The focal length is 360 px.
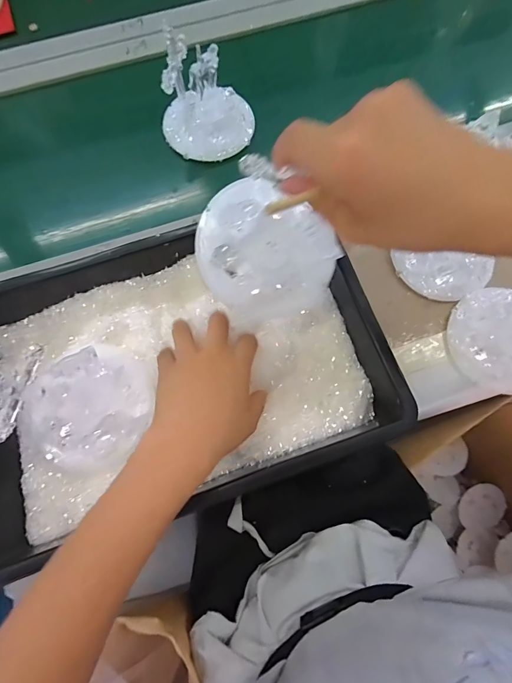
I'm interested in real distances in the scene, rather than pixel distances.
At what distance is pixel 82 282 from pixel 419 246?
1.161ft

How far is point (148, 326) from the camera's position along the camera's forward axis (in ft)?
1.336

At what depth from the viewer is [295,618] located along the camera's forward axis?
41.6 centimetres

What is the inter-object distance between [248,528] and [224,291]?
33.6cm

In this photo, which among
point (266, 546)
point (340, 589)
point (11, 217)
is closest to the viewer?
point (340, 589)

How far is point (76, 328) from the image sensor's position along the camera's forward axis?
16.00 inches

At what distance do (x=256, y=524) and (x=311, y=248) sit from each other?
378 mm

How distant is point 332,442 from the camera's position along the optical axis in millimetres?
382

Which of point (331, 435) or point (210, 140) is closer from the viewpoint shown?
point (331, 435)

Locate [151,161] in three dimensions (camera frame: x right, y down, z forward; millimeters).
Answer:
(-252, -435, 880)

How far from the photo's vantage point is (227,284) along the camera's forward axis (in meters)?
0.338

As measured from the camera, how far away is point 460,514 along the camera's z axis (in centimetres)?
95.0

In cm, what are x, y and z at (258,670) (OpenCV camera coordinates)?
(0.2, 36.4, 40.3)

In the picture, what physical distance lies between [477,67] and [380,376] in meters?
1.774

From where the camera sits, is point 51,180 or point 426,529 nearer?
point 426,529

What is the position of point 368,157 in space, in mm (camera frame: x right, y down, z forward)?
(60, -99, 195)

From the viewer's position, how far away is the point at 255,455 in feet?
1.284

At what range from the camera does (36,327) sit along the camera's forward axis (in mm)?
427

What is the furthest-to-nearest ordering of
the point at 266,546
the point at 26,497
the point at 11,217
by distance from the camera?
the point at 11,217 → the point at 266,546 → the point at 26,497

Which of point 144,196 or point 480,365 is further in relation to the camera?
point 144,196

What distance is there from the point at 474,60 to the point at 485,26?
0.131 meters

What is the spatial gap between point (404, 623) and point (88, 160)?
0.981 meters

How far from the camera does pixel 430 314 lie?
18.12 inches
